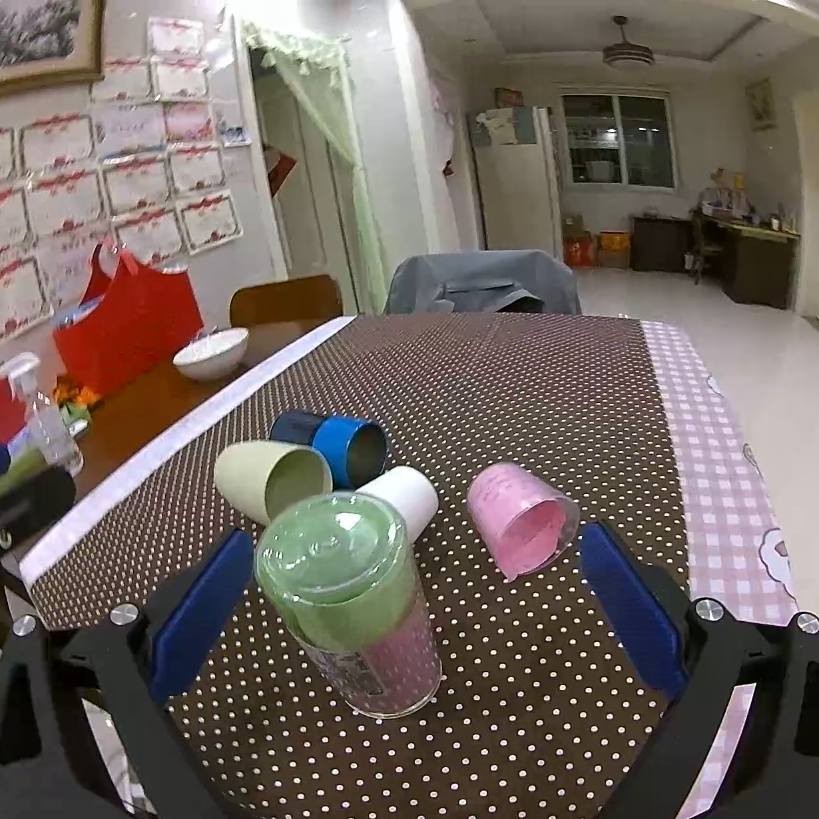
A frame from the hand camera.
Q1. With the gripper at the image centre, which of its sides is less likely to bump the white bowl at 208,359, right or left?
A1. Right

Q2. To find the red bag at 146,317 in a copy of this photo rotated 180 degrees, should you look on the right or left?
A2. Right

